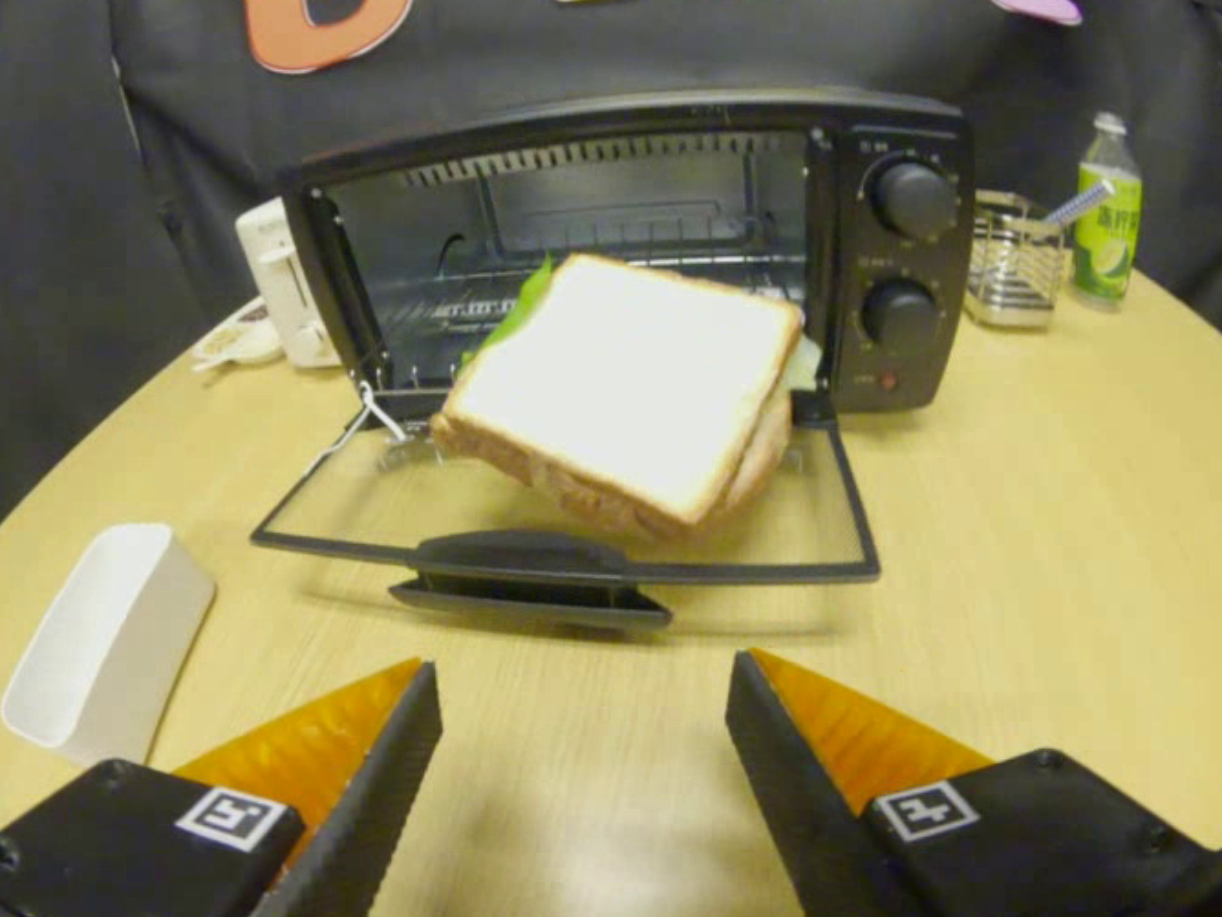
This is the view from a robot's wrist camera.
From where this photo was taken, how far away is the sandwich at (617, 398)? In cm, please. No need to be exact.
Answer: 19 centimeters
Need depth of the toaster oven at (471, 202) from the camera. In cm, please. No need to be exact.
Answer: 43 centimeters
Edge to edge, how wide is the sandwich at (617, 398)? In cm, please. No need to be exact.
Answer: 11 centimeters
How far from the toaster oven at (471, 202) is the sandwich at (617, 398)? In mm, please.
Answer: 325 millimeters
